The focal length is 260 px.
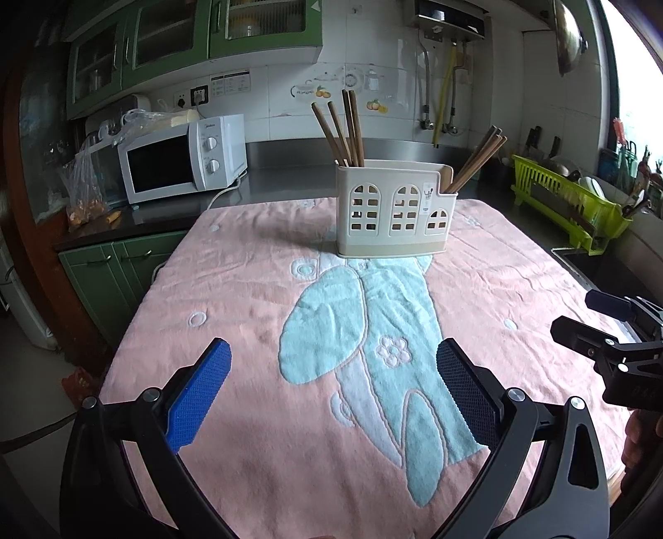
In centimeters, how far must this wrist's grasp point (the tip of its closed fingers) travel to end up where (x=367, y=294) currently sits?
20.3

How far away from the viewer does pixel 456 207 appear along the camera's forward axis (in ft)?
1.993

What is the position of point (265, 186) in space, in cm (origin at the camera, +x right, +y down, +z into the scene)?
(-22.0, -26.1, 77.5)

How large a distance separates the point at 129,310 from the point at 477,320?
1.088 meters

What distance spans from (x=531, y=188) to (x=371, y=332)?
80.6 cm

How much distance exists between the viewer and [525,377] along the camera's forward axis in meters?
0.207

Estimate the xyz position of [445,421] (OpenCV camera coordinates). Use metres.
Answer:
(0.101, 0.138, 0.184)

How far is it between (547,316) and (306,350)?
1.141 ft

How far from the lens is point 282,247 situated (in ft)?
1.395

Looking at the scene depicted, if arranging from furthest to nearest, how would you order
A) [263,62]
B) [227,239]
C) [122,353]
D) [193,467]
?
[263,62] > [227,239] > [122,353] > [193,467]

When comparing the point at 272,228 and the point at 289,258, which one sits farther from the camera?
the point at 272,228

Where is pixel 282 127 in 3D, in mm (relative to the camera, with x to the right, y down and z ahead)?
(-223, -605, 973)

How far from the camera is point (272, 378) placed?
22.4 centimetres

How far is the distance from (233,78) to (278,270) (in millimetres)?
979

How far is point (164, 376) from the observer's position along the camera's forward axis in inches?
8.21

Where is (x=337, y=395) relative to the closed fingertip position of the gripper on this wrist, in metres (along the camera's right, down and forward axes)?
(0.003, 0.082, 0.083)

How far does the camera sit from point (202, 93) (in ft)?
2.655

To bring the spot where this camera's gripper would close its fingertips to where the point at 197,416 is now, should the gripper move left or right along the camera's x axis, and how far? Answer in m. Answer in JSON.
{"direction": "left", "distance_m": 0.049}

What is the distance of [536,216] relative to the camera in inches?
26.29

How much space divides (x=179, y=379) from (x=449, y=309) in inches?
12.14

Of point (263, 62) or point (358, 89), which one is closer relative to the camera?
point (263, 62)

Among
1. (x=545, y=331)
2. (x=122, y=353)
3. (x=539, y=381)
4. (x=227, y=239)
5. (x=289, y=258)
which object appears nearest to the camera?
(x=539, y=381)

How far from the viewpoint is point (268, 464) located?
0.154m

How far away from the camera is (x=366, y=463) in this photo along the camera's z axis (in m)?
0.158

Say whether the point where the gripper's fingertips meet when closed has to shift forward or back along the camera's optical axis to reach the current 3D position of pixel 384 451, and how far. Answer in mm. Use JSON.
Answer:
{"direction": "forward", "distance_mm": 37}

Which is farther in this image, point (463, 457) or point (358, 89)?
point (358, 89)

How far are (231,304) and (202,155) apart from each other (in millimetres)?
603
